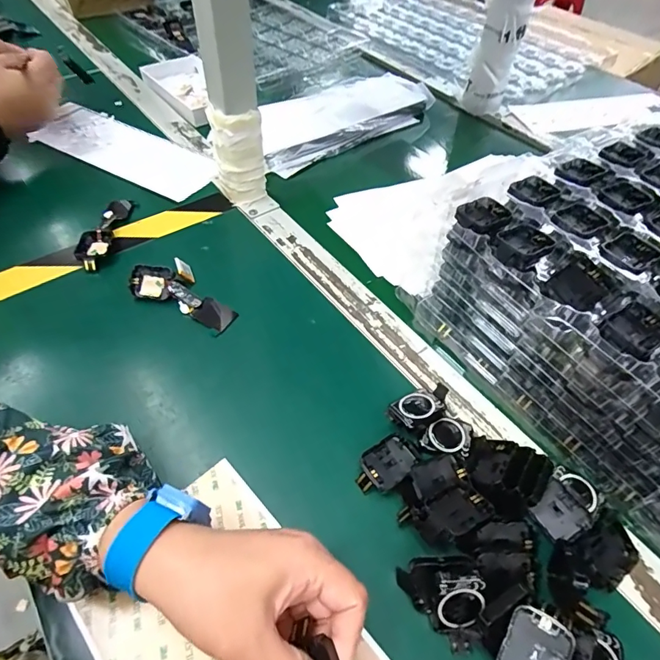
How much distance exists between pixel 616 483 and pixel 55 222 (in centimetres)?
66.1

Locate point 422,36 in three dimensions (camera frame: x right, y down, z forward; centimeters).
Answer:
(18.5, -58.6, 87.0)

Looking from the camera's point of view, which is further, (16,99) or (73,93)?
(73,93)

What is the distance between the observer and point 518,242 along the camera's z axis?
33.6cm

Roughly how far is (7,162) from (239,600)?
0.611 m

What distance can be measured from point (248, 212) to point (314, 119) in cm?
19.9

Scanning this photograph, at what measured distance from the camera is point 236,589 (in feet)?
0.669

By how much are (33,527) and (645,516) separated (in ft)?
1.247

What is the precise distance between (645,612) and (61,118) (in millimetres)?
836

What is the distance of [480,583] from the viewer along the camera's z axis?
0.250 m

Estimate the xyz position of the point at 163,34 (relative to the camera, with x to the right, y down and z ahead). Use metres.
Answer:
(-0.306, -0.545, 0.806)

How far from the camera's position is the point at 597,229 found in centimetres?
34.6

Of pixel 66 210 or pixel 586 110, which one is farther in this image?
pixel 586 110

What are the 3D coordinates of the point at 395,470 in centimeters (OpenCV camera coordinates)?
(4.9, 10.4, 31.9)

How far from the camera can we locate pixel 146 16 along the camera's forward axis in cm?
90.4

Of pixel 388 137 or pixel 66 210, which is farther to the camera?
pixel 388 137

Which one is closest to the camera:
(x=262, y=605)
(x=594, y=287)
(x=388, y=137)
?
(x=262, y=605)

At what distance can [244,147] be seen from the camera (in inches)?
18.28

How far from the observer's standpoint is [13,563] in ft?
0.741

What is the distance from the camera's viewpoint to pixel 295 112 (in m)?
0.633

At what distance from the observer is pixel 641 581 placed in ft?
0.929

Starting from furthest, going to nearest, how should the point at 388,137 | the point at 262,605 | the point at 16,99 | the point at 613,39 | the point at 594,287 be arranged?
the point at 613,39, the point at 388,137, the point at 16,99, the point at 594,287, the point at 262,605

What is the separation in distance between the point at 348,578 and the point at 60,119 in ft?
2.314
